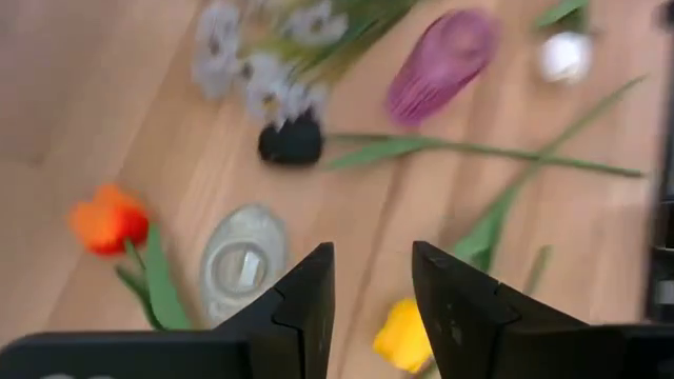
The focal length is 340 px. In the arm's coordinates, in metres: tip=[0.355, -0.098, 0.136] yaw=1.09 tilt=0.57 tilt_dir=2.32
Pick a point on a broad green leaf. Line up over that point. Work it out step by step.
Broad green leaf: at (164, 300)
Spot straight below the gripper: (313, 255)
Error right in the picture: about -0.095 m
Error up in the picture: about -0.029 m
Picture right, in the arm's axes = (cos(yaw), sin(yaw)) = (cos(1.09), sin(1.09)) = (0.462, 0.887)
Picture up, in the arm's axes = (-sin(yaw), cos(yaw)) = (-0.887, 0.462)
Move = error right * picture right + error up * picture up = -0.095 * (0.462, 0.887) + (-0.029) * (-0.887, 0.462) = (-0.018, -0.098) m
New position = tip + move = (0.355, -0.098) + (-0.018, -0.098) = (0.337, -0.196) m
Length of the move = sqrt((-0.018)^2 + (-0.098)^2) = 0.100 m
Lined up before the move (within 0.02 m)? 0.100 >= 0.02, so no
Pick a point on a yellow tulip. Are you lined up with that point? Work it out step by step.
Yellow tulip: at (401, 345)
Spot straight below the gripper: (313, 255)
Error right in the picture: about 0.054 m
Error up in the picture: about -0.058 m
Picture right, in the arm's axes = (cos(yaw), sin(yaw)) = (cos(1.09), sin(1.09)) = (0.462, 0.887)
Picture up, in the arm's axes = (-sin(yaw), cos(yaw)) = (-0.887, 0.462)
Move = error right * picture right + error up * picture up = 0.054 * (0.462, 0.887) + (-0.058) * (-0.887, 0.462) = (0.076, 0.021) m
New position = tip + move = (0.355, -0.098) + (0.076, 0.021) = (0.431, -0.077) m
Length of the move = sqrt(0.076^2 + 0.021^2) = 0.079 m
Lined up (within 0.02 m)? 0.079 >= 0.02, so no
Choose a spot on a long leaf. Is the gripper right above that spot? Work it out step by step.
Long leaf: at (474, 248)
Spot straight below the gripper: (313, 255)
Error right in the picture: about 0.123 m
Error up in the picture: about 0.003 m
Picture right, in the arm's axes = (cos(yaw), sin(yaw)) = (cos(1.09), sin(1.09)) = (0.462, 0.887)
Picture up, in the arm's axes = (-sin(yaw), cos(yaw)) = (-0.887, 0.462)
Move = error right * picture right + error up * picture up = 0.123 * (0.462, 0.887) + 0.003 * (-0.887, 0.462) = (0.054, 0.110) m
New position = tip + move = (0.355, -0.098) + (0.054, 0.110) = (0.409, 0.012) m
Length of the move = sqrt(0.054^2 + 0.110^2) = 0.123 m
Lined up (within 0.02 m)? 0.123 >= 0.02, so no
